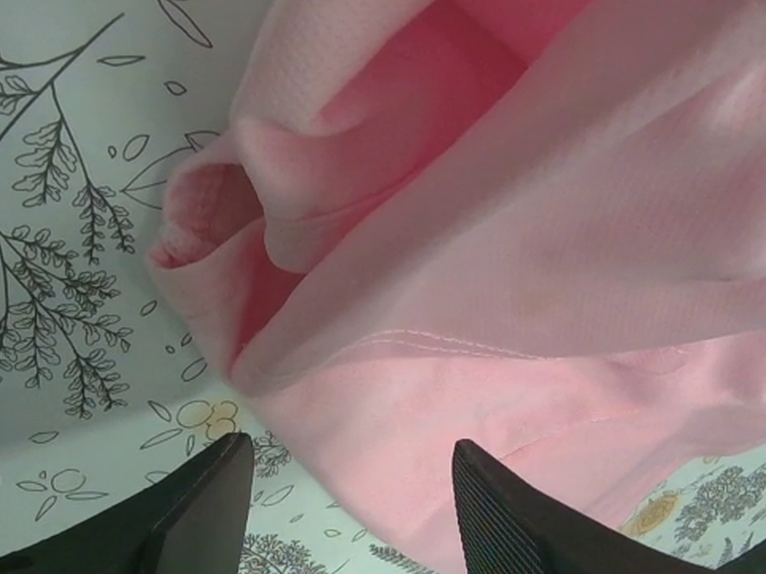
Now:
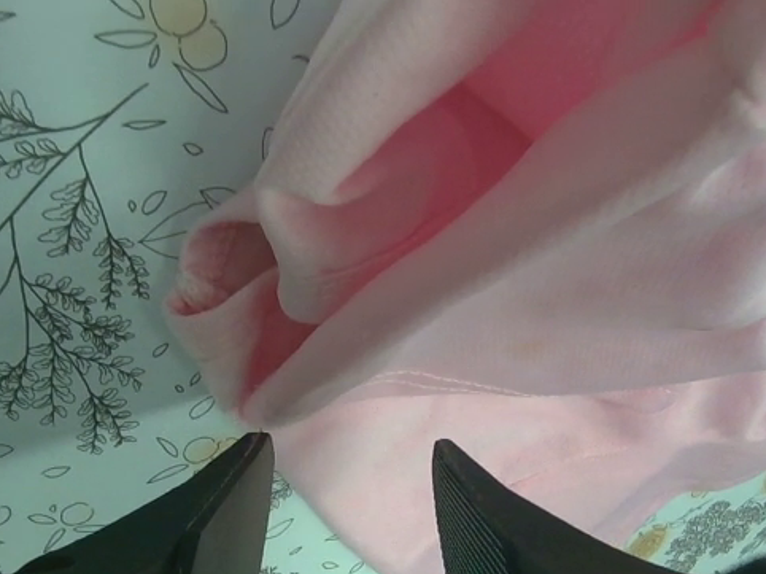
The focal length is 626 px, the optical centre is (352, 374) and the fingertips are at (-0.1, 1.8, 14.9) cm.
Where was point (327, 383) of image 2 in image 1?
[322, 339]
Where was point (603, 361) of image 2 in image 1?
[616, 317]
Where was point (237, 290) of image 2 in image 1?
[224, 241]
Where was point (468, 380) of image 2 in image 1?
[469, 341]
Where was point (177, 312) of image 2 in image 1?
[161, 265]
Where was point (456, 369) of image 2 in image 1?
[457, 328]
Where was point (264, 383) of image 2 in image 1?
[253, 341]
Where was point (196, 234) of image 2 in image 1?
[179, 180]
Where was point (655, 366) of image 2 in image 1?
[668, 323]
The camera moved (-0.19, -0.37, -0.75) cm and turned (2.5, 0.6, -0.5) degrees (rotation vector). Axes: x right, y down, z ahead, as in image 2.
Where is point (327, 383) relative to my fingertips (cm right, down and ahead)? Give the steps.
Match in image 1: (322, 339)
Lens distortion: small
Corrected for the turn = (322, 339) rotated by (-2.5, -0.6, 0.5) degrees = (316, 366)
Parallax in y = 366 − 383 = -17 px
Pixels from centre = 366 − 374 = -8 px
Depth = (focal length × move down − pixels from centre × move ahead) ÷ parallax = (626 × (-0.37) − (-8) × (-0.75)) ÷ (-17) = (-231.62 − 6) ÷ (-17) = -237.62 ÷ (-17) = 14.0 cm
Right of the camera = (x − centre x) × depth ÷ focal length = (327 − 352) × 14.0 ÷ 626 = -0.6 cm
Down from the camera = (y − centre y) × depth ÷ focal length = (383 − 374) × 14.0 ÷ 626 = 0.2 cm
From the fingertips = (right, down, depth) − fingertips = (-0.6, 0.2, 14.0) − (-0.1, 1.8, 14.9) = (-0.5, -1.6, -0.9) cm
Is that point where the fingertips would close? maybe
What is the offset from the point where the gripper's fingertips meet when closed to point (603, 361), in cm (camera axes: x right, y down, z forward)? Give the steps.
Match in image 1: (616, 317)
Lens distortion: small, but the parallax is too slight for a reliable depth
Estimated depth ≈ 16.6 cm
Right of the camera = (x − centre x) × depth ÷ focal length = (603 − 352) × 16.6 ÷ 626 = 6.7 cm
Down from the camera = (y − centre y) × depth ÷ focal length = (361 − 374) × 16.6 ÷ 626 = -0.3 cm
From the fingertips = (right, down, depth) − fingertips = (6.7, -0.3, 16.6) − (-0.1, 1.8, 14.9) = (6.8, -2.1, 1.7) cm
Is that point where the fingertips would close? no
